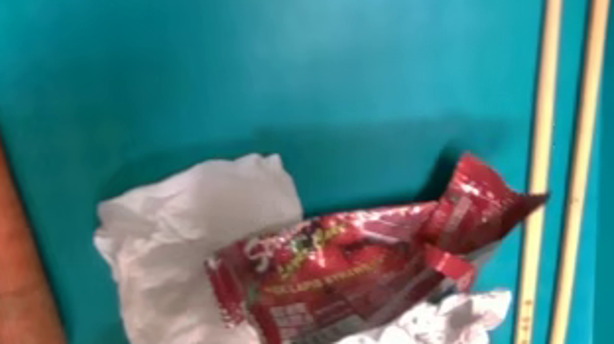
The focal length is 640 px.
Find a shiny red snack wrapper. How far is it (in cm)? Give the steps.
Pixel: (319, 280)
Opposite edges: (225, 322), (541, 202)
Span in pixels = √((541 - 225)² + (322 - 202)²) = 338 px
Real span ≈ 13.5 cm
Distance = focal length · real span / span in pixels = 640 · 13.5 / 338 = 25.6 cm
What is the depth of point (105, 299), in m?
0.288
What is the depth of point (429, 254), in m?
0.238
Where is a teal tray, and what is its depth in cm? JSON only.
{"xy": [187, 6], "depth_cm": 25.4}
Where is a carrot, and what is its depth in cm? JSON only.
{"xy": [26, 331], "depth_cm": 26.2}
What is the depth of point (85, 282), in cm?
28.5
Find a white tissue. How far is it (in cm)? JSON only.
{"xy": [223, 201], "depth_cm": 26.6}
